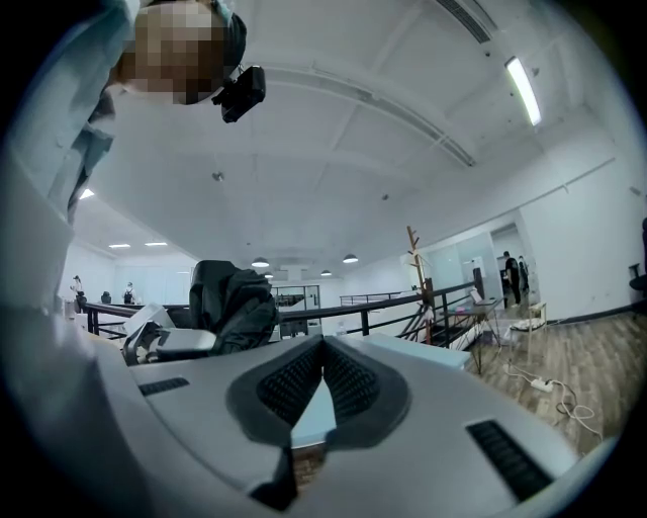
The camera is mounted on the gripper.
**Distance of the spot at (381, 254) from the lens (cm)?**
540.4

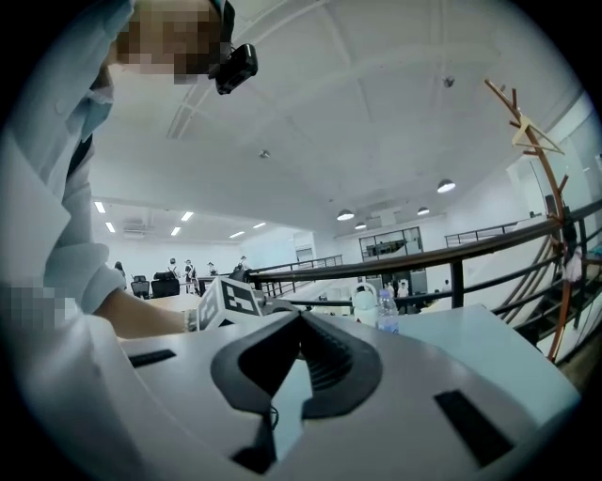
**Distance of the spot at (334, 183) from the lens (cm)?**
434.9

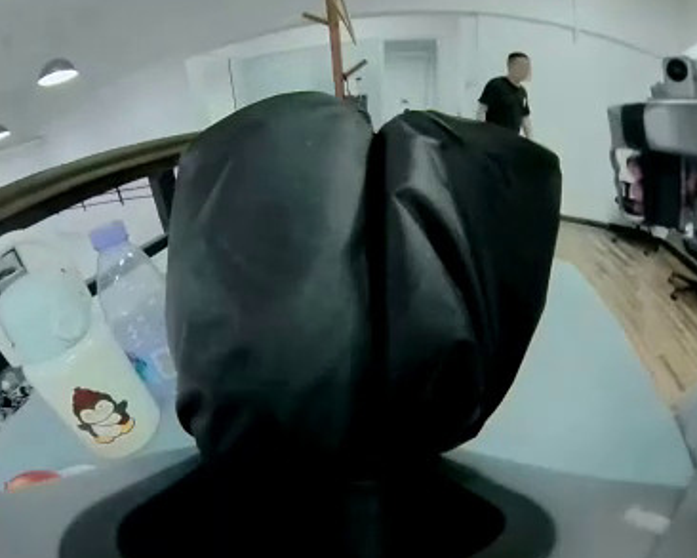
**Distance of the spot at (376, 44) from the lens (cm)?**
406.6

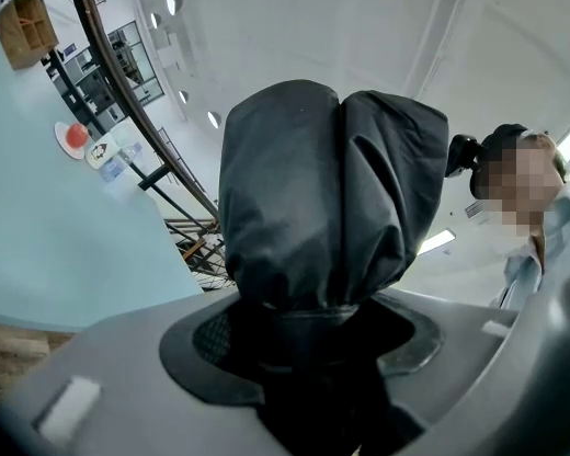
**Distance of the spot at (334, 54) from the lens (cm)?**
161.5

